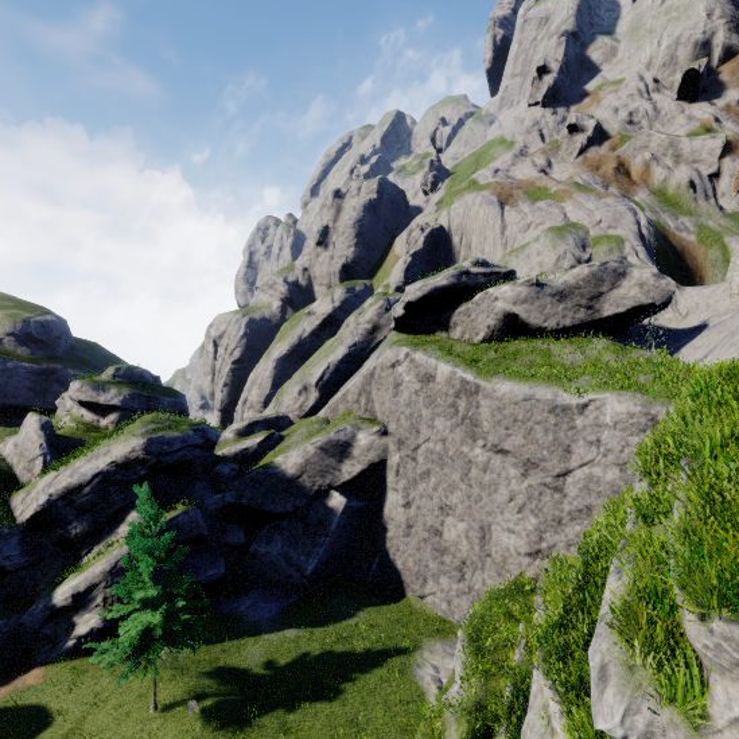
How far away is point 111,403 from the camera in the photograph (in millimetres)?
34444

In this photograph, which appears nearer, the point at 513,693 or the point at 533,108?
the point at 513,693

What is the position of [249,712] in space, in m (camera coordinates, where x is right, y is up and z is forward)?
(-5.64, -16.20, 20.08)

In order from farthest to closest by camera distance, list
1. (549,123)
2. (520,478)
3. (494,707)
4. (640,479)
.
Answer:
(549,123) → (520,478) → (494,707) → (640,479)

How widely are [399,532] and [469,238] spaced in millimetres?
38834

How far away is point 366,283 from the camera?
231 ft

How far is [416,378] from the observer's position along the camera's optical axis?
29361 mm

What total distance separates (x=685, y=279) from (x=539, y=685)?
48610 millimetres

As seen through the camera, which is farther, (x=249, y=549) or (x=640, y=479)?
(x=249, y=549)

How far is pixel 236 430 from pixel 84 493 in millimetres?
12238

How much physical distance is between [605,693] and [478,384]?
18.8m

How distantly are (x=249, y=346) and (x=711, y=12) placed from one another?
3499 inches

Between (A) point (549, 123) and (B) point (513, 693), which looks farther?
(A) point (549, 123)

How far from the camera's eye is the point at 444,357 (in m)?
28.5

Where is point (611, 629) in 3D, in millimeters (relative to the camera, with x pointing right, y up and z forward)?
(3989, -4279, 6927)

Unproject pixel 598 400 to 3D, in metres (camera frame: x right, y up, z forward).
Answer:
(10.40, -1.42, 19.35)

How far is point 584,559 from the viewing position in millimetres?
14386

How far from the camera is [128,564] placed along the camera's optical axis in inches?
801

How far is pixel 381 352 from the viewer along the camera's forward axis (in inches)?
1376

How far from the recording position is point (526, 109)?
78708mm

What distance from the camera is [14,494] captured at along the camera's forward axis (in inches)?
1086

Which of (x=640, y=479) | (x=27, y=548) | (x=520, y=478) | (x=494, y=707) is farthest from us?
(x=27, y=548)

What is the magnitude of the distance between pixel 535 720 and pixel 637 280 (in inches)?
1118
